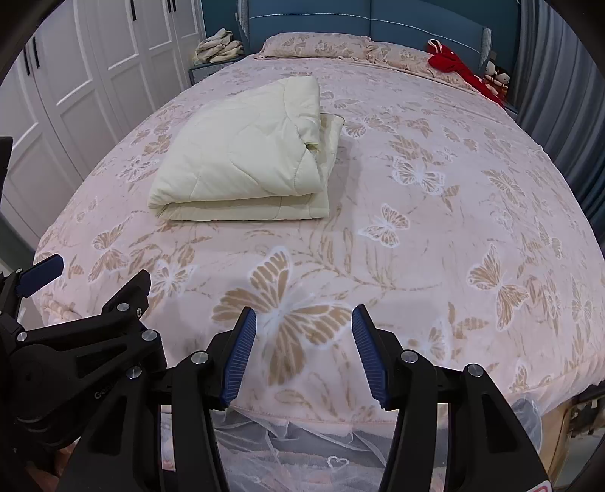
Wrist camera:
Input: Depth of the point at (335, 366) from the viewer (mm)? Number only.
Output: 215
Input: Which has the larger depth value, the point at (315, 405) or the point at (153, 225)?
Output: point at (153, 225)
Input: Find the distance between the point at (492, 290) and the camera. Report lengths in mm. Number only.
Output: 246
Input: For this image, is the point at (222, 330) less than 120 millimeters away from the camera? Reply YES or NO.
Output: NO
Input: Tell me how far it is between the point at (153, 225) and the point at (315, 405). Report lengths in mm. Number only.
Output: 341
